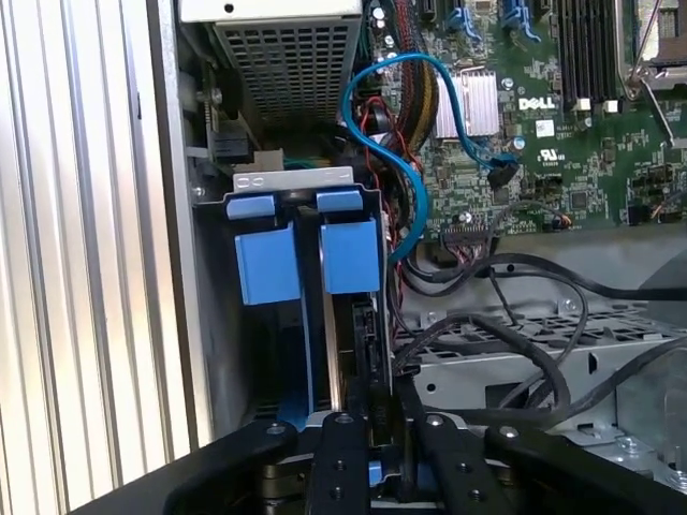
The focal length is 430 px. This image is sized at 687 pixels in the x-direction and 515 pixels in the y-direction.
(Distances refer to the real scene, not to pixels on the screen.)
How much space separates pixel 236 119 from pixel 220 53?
0.095 feet

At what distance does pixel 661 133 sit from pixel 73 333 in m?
0.45

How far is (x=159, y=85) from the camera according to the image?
0.14 metres

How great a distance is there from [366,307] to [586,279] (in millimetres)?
224

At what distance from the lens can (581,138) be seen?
1.001 feet

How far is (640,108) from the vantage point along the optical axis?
307mm

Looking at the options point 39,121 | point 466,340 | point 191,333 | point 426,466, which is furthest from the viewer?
point 39,121

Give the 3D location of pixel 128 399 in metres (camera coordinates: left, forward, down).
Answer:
(0.151, 0.298, 0.096)

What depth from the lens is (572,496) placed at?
0.08m

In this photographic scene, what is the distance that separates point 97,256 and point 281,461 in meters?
0.26

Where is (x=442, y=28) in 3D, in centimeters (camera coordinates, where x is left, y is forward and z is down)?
(-6.9, 29.3, -16.3)

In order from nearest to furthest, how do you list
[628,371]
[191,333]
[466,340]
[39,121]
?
[191,333]
[628,371]
[466,340]
[39,121]

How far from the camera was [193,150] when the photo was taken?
6.01 inches

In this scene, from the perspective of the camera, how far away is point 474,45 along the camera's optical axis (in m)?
0.29

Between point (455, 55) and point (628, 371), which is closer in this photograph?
point (628, 371)

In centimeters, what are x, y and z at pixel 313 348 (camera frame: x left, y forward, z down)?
(1.3, 19.1, 3.8)

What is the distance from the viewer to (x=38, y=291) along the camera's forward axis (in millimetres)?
290

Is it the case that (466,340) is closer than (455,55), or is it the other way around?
(466,340)

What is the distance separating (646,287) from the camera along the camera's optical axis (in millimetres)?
275

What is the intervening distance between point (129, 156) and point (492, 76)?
10.10 inches

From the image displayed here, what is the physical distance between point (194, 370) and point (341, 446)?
0.243 ft

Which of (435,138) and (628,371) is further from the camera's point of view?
(435,138)

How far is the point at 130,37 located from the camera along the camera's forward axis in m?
0.29
